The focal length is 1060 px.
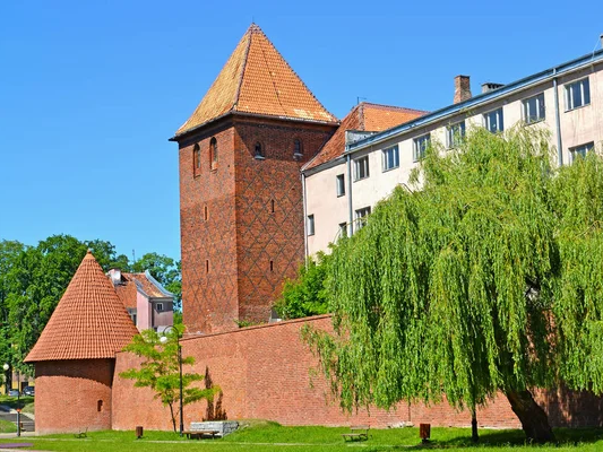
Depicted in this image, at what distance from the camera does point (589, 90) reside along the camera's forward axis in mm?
33625

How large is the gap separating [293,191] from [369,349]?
27.2m

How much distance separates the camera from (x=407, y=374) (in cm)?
2164

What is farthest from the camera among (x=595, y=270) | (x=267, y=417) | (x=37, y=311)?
(x=37, y=311)

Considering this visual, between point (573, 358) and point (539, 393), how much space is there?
453 centimetres

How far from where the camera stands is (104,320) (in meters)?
47.6

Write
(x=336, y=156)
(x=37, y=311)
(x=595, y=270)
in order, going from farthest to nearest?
(x=37, y=311) > (x=336, y=156) > (x=595, y=270)

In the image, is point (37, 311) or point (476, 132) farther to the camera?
point (37, 311)

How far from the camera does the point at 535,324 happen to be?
2139 centimetres

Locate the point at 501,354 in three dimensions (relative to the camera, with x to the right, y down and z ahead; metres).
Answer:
(4.01, 2.57, 21.27)

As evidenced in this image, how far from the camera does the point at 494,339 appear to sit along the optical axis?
21.0 meters

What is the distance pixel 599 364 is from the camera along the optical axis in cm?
2029

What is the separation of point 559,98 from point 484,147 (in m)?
12.6

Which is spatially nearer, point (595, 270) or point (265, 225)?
point (595, 270)

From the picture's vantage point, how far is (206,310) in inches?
1934

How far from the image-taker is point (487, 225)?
69.5 feet

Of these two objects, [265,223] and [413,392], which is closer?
[413,392]

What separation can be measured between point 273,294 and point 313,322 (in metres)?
15.0

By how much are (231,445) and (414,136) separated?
17.0m

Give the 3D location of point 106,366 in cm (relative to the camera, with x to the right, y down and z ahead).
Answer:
(-858, 621, 4694)

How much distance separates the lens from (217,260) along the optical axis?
48496mm

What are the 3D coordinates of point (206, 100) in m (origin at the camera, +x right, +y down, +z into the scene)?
(-4.67, -6.20, 52.25)

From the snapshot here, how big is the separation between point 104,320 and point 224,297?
545cm
